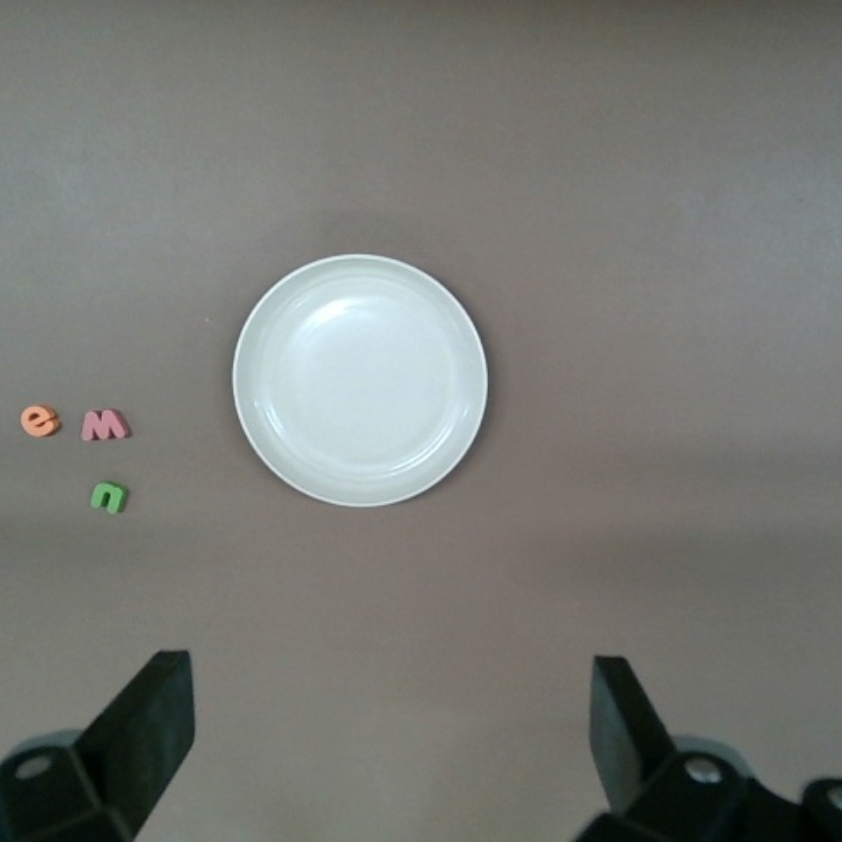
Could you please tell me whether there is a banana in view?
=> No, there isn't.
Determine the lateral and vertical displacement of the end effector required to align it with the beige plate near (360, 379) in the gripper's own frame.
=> Left by 5.2cm / up by 5.0cm.
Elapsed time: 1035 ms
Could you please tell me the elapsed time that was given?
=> The elapsed time given is 1035 ms.
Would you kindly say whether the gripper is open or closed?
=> It is open.
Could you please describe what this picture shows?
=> A round, pale plate sits on a plain brownish-grey surface with three small coloured letters to its left, and two dark gripper fingers are visible at the bottom.
